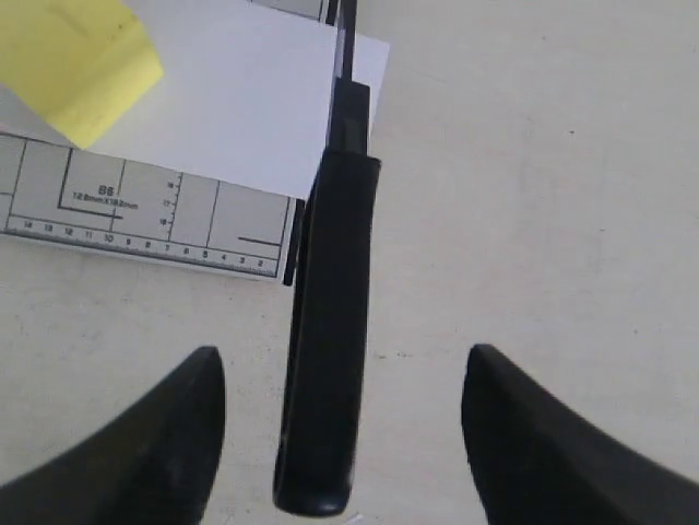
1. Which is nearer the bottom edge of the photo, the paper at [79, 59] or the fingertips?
The fingertips are nearer the bottom of the photo than the paper at [79, 59].
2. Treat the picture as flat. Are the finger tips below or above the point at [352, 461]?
The finger tips appear above the point at [352, 461] in the picture.
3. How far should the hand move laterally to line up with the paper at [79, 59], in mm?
Something like 112 millimetres left.
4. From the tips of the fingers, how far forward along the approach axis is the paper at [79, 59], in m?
Approximately 0.144 metres.
